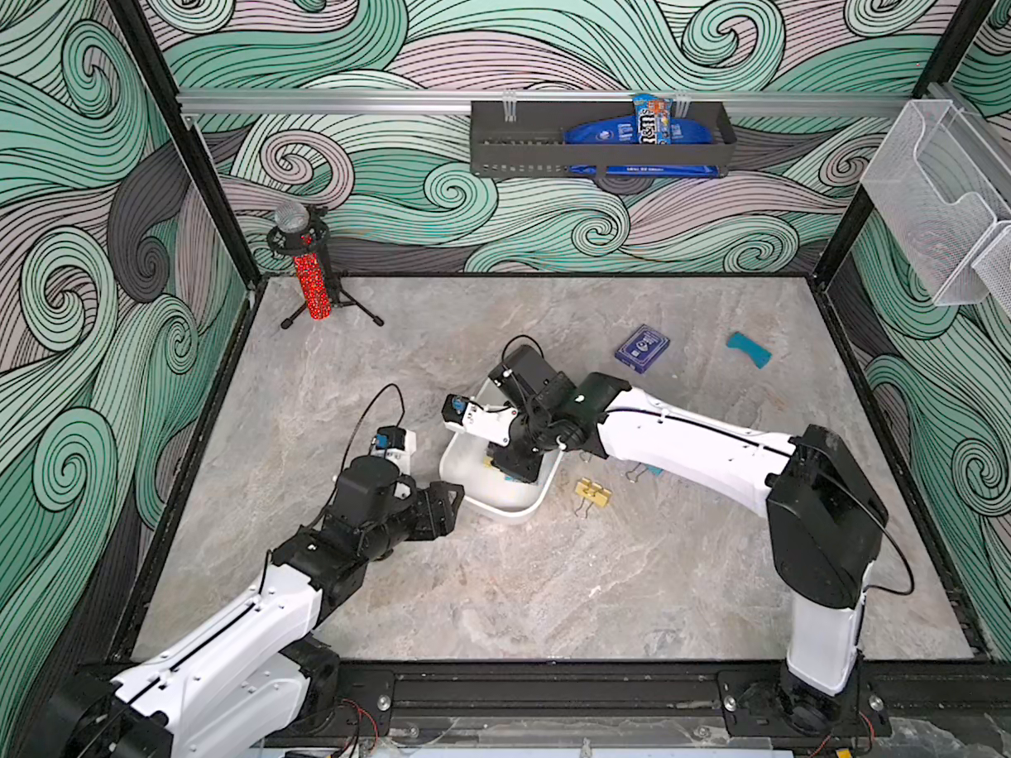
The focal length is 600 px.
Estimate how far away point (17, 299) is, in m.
0.689
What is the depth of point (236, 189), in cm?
112.1
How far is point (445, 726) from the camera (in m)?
0.736
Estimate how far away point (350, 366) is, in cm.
109.3
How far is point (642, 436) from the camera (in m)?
0.576
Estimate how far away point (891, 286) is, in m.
1.065
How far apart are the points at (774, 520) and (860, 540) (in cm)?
8.4
